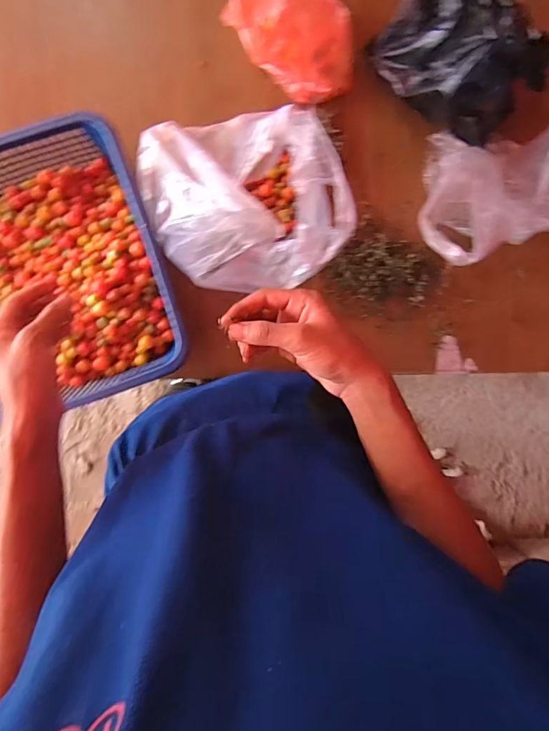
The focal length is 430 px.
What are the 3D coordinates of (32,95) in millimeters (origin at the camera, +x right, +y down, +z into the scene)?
(-364, -407, 618)

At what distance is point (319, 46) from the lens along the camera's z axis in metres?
0.561

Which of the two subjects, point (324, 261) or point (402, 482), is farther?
point (324, 261)

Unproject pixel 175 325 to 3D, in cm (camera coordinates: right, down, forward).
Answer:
(-13.1, -5.4, 56.7)

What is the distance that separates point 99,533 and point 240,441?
124 millimetres

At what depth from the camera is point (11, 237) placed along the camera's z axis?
600mm

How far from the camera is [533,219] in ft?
1.629

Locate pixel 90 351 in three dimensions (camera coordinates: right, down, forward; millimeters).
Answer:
(-262, -22, 616)

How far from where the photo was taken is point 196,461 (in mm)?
339

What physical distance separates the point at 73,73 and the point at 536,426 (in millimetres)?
1633

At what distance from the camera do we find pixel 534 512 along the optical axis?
1518 millimetres

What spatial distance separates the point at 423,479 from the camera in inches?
14.41

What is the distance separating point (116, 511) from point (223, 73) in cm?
61.1

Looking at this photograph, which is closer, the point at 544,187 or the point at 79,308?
the point at 544,187

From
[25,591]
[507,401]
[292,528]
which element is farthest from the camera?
[507,401]

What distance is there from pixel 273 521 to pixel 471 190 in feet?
1.478

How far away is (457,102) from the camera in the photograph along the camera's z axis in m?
0.555

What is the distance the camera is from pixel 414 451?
0.367 m

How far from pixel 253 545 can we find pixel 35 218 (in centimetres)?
56.7

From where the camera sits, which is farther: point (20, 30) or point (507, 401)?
point (507, 401)

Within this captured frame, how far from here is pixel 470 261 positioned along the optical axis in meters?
0.481

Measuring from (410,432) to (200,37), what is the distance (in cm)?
62.0

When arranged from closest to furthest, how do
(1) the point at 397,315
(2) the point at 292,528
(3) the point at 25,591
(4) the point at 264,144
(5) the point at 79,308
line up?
(2) the point at 292,528 → (3) the point at 25,591 → (4) the point at 264,144 → (5) the point at 79,308 → (1) the point at 397,315
